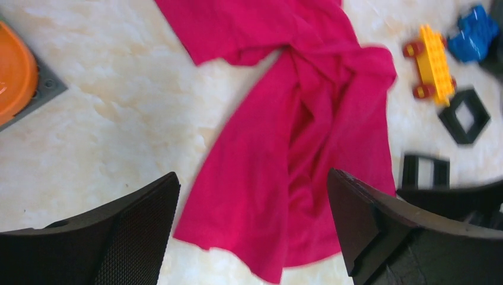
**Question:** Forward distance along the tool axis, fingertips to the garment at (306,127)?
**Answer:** 13.4 cm

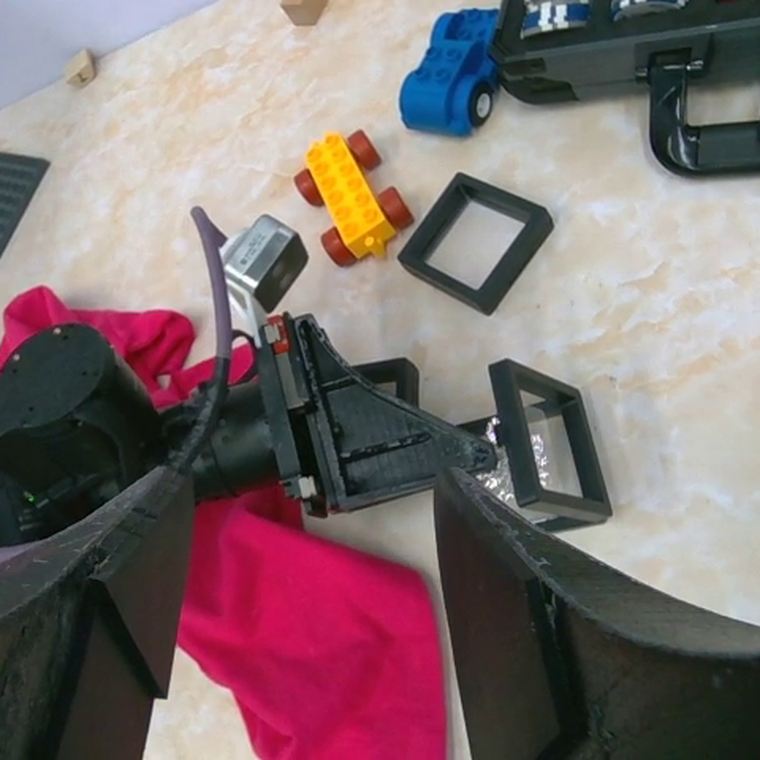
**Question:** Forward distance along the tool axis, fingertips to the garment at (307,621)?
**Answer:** 6.8 cm

